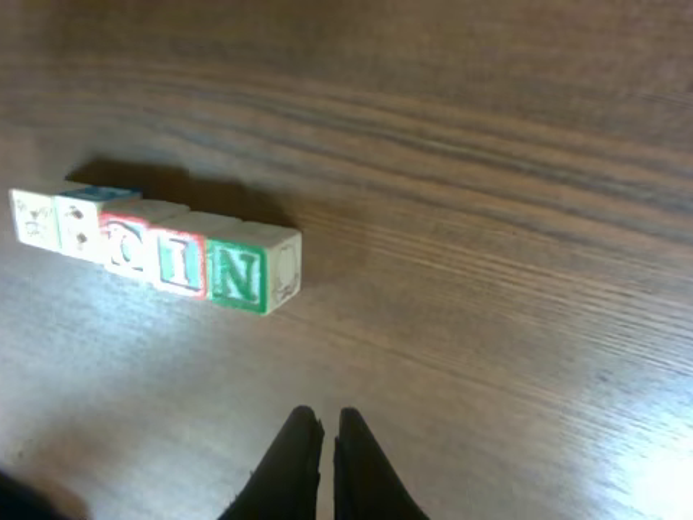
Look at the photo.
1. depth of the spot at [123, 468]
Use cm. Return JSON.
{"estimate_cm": 31.7}
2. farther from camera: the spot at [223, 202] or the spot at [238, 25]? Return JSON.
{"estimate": "spot at [223, 202]"}
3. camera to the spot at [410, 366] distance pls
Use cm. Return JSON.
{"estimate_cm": 20.9}
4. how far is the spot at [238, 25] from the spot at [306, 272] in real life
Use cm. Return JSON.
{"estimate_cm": 10.9}
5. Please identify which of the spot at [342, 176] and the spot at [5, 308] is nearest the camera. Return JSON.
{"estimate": "spot at [342, 176]"}
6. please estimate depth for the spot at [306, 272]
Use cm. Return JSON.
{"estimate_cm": 21.4}
